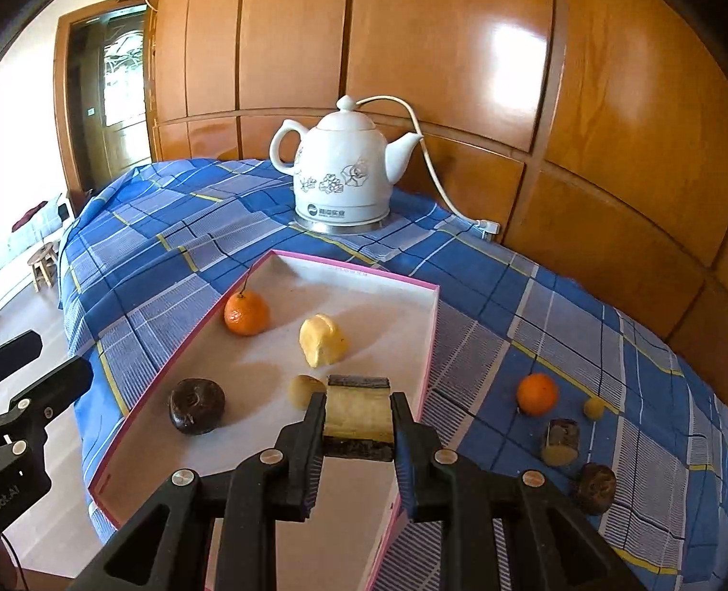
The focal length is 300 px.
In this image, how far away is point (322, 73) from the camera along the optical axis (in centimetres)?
49.6

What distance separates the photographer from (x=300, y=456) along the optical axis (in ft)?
0.247

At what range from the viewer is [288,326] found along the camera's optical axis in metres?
0.268

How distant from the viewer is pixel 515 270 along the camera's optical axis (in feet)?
1.306

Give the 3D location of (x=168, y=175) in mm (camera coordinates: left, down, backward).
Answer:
(557, -363, -662)

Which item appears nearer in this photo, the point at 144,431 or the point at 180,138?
the point at 144,431

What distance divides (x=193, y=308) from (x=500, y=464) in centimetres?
32.9

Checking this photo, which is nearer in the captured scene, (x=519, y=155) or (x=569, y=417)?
(x=569, y=417)

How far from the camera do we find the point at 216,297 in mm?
296

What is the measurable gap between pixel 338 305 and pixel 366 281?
39mm

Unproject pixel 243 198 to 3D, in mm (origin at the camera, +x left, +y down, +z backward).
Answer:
(211, -177, -475)

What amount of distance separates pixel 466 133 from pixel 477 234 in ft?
0.589

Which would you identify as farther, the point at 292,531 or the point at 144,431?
the point at 144,431

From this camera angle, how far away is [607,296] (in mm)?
387

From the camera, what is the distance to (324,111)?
1.812ft

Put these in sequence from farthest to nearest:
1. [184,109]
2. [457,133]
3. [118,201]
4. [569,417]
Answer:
[184,109], [118,201], [457,133], [569,417]

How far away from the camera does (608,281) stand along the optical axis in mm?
376

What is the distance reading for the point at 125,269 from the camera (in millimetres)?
316

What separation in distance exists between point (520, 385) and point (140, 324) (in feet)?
1.258

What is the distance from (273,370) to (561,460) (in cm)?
25.3

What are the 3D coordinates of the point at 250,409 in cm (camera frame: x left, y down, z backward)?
(8.6, 8.4, -19.8)

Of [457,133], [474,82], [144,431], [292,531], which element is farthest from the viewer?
[457,133]

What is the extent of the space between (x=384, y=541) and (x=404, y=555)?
0.036 meters
